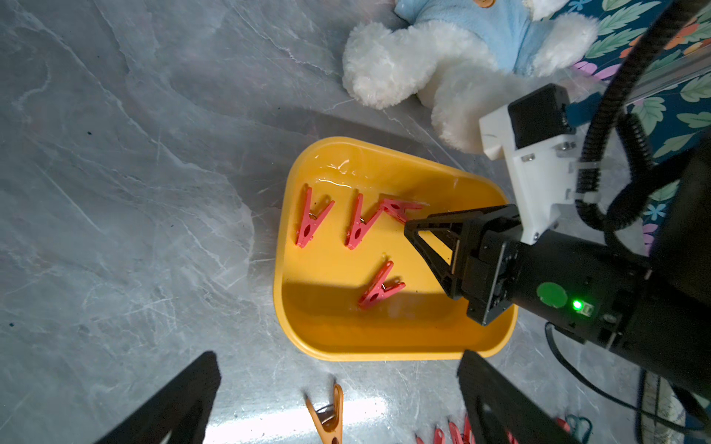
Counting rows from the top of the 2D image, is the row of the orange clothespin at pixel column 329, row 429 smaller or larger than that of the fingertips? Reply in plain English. The row number is larger for the orange clothespin at pixel column 329, row 429.
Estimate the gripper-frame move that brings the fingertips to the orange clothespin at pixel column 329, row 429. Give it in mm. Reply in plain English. The three-part move needed to put the fingertips on the orange clothespin at pixel column 329, row 429 is 13 millimetres left, 170 millimetres down and 59 millimetres forward.
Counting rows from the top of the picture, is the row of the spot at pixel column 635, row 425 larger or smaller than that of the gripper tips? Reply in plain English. The row number is larger for the spot at pixel column 635, row 425.
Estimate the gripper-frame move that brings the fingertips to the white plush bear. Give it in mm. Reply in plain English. The three-part move needed to put the fingertips on the white plush bear is 133 millimetres right, 124 millimetres up and 247 millimetres forward.
